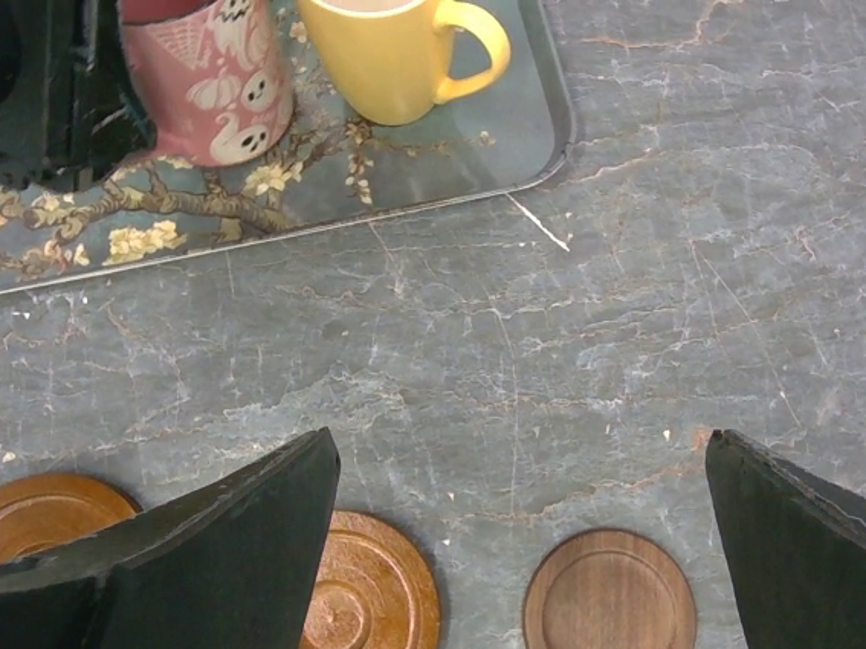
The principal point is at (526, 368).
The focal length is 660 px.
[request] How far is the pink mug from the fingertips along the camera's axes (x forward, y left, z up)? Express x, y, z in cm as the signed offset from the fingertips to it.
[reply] [13.9, 14.0, 15.6]
